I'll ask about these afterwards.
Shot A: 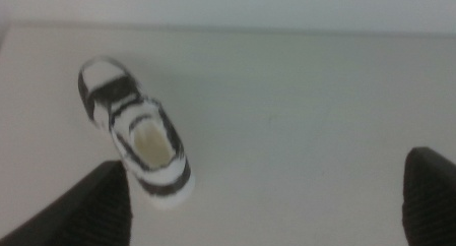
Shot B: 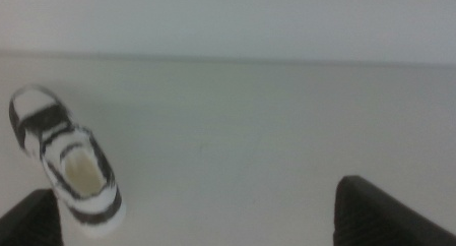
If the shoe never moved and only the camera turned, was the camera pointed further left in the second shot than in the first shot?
No.
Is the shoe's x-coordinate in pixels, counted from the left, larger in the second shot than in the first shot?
No.
